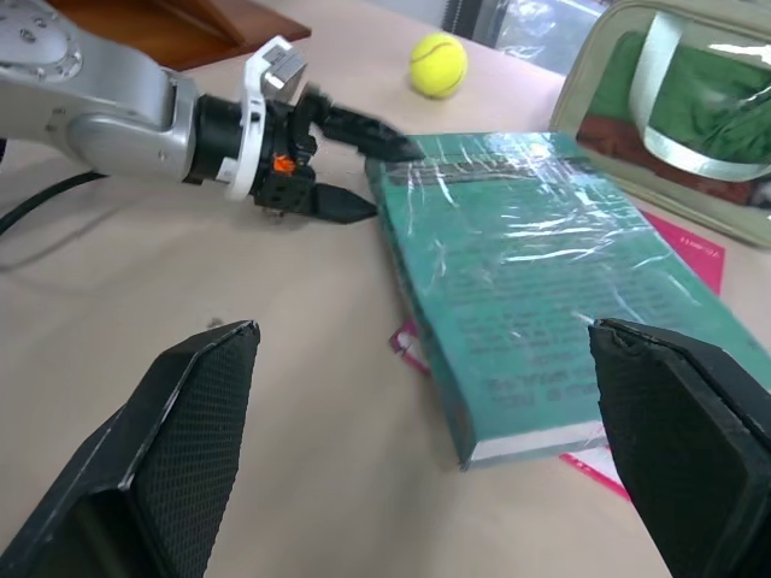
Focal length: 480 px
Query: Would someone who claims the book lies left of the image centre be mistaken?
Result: Yes.
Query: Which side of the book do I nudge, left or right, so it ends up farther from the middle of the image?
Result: Left.
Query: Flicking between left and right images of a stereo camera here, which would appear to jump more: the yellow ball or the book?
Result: The book.
